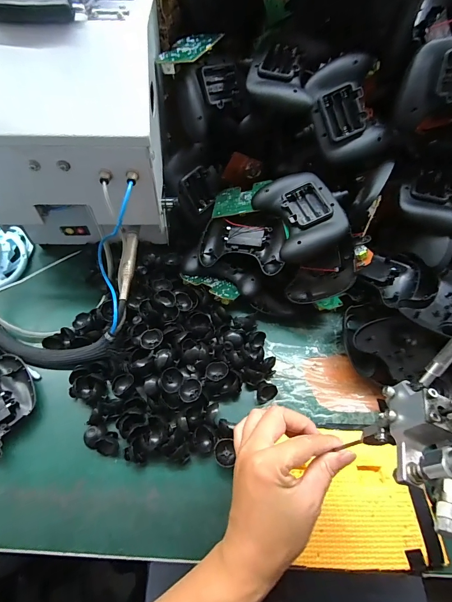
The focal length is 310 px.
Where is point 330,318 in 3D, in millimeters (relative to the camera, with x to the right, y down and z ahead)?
(151, 25, 463)

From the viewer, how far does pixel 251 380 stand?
15.48 inches

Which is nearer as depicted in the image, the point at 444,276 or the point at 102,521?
the point at 102,521

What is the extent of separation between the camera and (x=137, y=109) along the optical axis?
0.31 meters

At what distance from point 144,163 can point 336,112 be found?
245 mm

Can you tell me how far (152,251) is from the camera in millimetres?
485

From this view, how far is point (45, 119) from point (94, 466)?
364mm

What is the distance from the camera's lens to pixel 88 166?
337 mm

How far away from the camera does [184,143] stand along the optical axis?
415 millimetres

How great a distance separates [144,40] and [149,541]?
487mm

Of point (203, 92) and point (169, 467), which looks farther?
point (203, 92)

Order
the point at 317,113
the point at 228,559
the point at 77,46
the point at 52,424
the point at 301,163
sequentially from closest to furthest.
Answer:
the point at 228,559 < the point at 77,46 < the point at 52,424 < the point at 317,113 < the point at 301,163

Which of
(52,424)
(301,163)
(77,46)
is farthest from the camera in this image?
(301,163)

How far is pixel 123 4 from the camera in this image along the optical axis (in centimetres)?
31.5

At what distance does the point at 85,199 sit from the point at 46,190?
4.4 cm

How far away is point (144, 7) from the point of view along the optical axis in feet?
1.05

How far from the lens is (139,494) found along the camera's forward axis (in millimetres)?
322

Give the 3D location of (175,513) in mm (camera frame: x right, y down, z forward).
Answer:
(-51, 215, 318)

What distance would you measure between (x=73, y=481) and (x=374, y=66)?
1.939 feet

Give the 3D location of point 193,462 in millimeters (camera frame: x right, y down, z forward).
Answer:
(-36, 177, 345)

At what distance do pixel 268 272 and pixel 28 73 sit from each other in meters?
0.34

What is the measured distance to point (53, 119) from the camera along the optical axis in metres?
0.31

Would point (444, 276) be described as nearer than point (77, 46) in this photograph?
No
